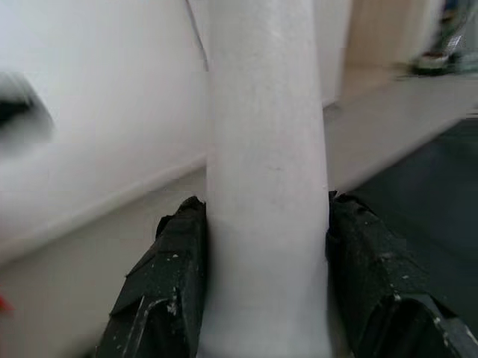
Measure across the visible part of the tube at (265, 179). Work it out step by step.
Actual size ~ 3.2 cm
Endpoints: (207, 179), (326, 179)
Apparent size = 326 - 207 = 119 px
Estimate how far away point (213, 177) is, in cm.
8.2
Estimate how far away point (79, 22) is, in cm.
79.2
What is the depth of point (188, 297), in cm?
6.7
